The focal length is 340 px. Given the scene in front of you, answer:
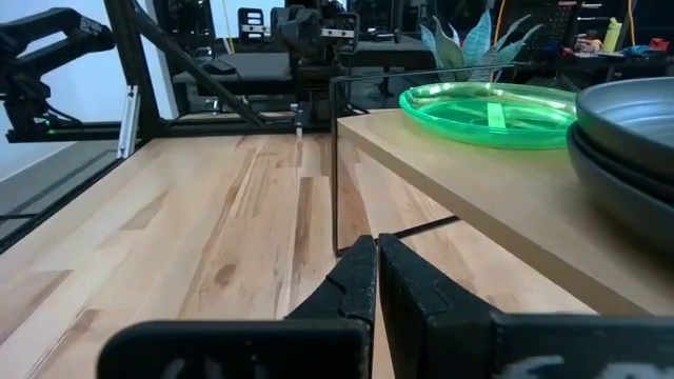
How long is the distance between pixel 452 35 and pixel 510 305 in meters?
0.49

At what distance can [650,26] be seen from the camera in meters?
3.11

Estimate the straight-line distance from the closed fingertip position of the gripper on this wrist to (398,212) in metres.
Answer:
0.34

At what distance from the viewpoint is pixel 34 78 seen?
66.9 centimetres

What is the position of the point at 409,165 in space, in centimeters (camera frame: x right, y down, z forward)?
(3.9, -1.4, 20.5)

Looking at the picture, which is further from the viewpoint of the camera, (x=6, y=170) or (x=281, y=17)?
(x=6, y=170)

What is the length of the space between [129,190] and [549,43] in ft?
8.30

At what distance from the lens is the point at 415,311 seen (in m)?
0.07

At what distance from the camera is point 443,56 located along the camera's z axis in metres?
0.59

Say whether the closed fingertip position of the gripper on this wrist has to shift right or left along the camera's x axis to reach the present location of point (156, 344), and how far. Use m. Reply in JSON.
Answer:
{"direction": "left", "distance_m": 0.030}

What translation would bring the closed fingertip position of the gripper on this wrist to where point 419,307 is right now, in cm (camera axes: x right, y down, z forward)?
(0.3, 0.3, -4.6)

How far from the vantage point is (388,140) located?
0.24 meters

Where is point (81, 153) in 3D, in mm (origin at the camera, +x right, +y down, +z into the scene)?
(-493, -69, 638)

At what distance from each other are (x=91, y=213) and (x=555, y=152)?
1.694 ft

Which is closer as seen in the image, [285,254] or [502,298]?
[502,298]

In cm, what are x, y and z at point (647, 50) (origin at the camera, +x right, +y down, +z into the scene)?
(224.9, -103.9, 252.2)

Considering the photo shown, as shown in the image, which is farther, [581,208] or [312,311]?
[581,208]

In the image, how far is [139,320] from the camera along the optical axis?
0.939 feet

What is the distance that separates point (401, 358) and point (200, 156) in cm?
61.5

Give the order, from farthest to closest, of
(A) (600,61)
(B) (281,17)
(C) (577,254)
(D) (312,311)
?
(A) (600,61), (B) (281,17), (C) (577,254), (D) (312,311)

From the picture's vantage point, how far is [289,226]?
16.19 inches

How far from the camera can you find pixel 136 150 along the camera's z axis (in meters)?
0.65

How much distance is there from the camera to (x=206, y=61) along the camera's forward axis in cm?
107.4

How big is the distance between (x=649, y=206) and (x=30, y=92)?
3.025 feet

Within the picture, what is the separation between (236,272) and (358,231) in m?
0.14

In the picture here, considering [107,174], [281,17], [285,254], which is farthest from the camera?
[107,174]

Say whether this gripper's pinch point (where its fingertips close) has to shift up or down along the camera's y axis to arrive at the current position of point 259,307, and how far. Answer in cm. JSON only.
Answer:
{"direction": "down", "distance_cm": 8.4}
